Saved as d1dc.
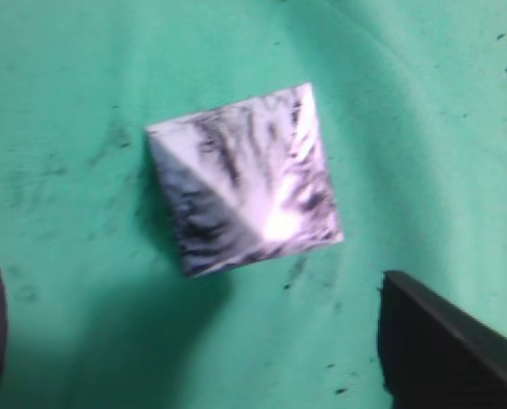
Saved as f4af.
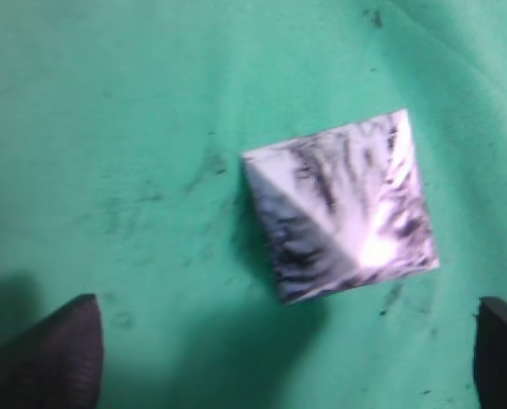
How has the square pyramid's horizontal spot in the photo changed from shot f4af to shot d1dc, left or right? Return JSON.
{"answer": "left"}
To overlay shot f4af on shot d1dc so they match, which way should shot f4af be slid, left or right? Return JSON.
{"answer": "left"}
